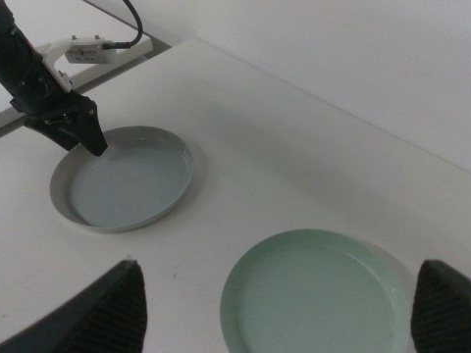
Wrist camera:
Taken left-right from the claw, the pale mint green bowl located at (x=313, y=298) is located 54 millimetres right.
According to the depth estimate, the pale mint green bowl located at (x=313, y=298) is 481 millimetres from the camera.
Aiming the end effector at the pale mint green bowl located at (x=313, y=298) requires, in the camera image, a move down.
